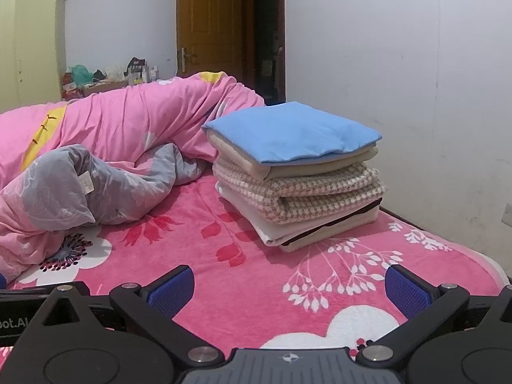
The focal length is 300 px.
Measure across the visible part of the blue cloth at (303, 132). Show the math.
Real span ≈ 25.4 cm
Endpoints: (223, 137), (371, 128)
Span in the image = sqrt((371 - 223)^2 + (137 - 128)^2) = 148 px
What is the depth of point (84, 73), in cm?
176.5
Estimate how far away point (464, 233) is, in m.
1.130
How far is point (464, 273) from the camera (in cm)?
41.1
